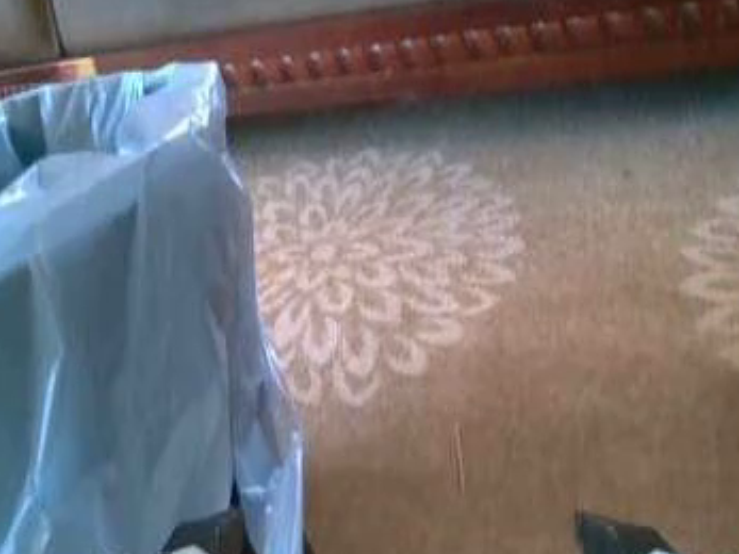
Question: The bag @ [22, 416] — depth, in inches? Roughly is fine. Tell me briefly.
Answer: That's 10 inches.

Question: Kindly provide the distance between the spot at pixel [665, 397] and the bag @ [22, 416]. [inches] Roughly is fine. Tell me briefly.
Answer: About 18 inches.

Question: Find the distance between the spot at pixel [518, 403] and the camera. [inches] Roughly is fine. Tell me briefly.
Answer: The depth is 22 inches.

